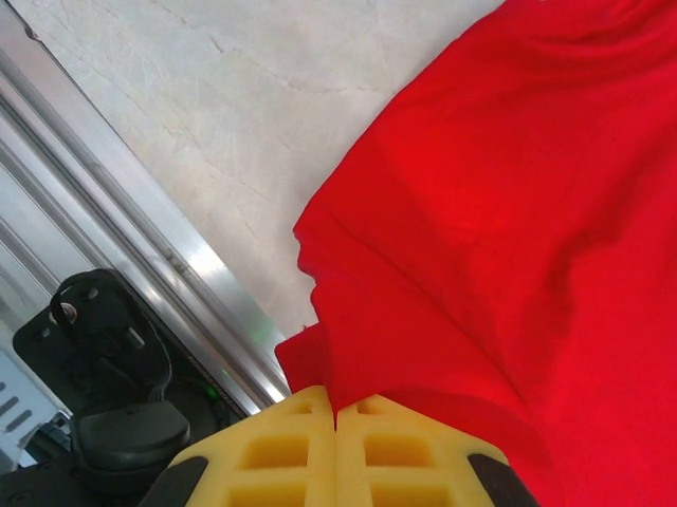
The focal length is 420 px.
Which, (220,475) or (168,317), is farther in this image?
(168,317)

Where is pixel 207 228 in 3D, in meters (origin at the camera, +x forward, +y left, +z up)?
(0.250, 0.075, 0.016)

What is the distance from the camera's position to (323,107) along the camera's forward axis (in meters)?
0.253

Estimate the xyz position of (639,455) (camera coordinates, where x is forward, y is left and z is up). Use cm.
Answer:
(25.5, -19.0, -12.5)

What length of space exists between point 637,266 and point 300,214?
0.704 ft

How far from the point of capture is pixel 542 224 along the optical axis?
0.261m

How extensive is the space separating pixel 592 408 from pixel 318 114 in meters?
0.247

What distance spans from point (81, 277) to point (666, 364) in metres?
0.363

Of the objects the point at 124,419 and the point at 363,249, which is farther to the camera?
the point at 363,249

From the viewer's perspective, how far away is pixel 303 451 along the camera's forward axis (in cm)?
7.1

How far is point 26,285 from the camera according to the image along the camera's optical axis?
0.787ft

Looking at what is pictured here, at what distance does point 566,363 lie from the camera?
252 millimetres

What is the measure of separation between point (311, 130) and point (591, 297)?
0.203 m

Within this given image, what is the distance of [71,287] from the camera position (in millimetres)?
241

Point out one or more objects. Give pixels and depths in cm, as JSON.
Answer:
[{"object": "red cloth", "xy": [497, 243], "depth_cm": 25.7}]

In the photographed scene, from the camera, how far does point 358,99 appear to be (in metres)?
0.254

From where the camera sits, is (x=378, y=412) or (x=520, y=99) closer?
(x=378, y=412)

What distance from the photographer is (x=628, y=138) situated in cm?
26.0
